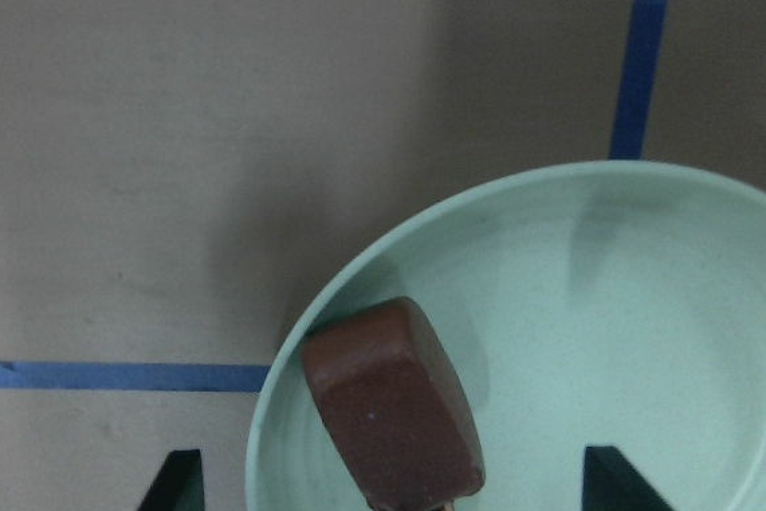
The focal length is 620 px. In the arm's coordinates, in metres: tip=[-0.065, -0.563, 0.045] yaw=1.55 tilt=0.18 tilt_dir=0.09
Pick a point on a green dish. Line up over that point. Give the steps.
Green dish: pixel (605, 319)
Where the gripper would land: (387, 457)
Error right in the picture: about 0.073 m
Error up in the picture: about 0.020 m
Picture right, in the arm's axes = (cos(yaw), sin(yaw)) = (cos(1.55), sin(1.55)) = (0.021, 1.000)
Picture up, in the arm's axes = (-sin(yaw), cos(yaw)) = (-1.000, 0.021)
Move = error right * picture right + error up * picture up = 0.073 * (0.021, 1.000) + 0.020 * (-1.000, 0.021) = (-0.018, 0.073) m
New position = tip + move = (-0.065, -0.563) + (-0.018, 0.073) = (-0.083, -0.490) m
Distance to move = sqrt((-0.018)^2 + 0.073^2) = 0.075 m
Lined up before the move (within 0.02 m)? 0.075 >= 0.02, so no
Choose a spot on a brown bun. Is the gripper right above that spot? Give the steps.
Brown bun: pixel (395, 411)
Where the gripper would land: (387, 457)
Error right in the picture: about 0.001 m
Error up in the picture: about 0.014 m
Picture right, in the arm's axes = (cos(yaw), sin(yaw)) = (cos(1.55), sin(1.55)) = (0.021, 1.000)
Picture up, in the arm's axes = (-sin(yaw), cos(yaw)) = (-1.000, 0.021)
Move = error right * picture right + error up * picture up = 0.001 * (0.021, 1.000) + 0.014 * (-1.000, 0.021) = (-0.014, 0.001) m
New position = tip + move = (-0.065, -0.563) + (-0.014, 0.001) = (-0.079, -0.562) m
Distance to move = sqrt((-0.014)^2 + 0.001^2) = 0.014 m
Lined up (within 0.02 m)? 0.014 < 0.02, so yes
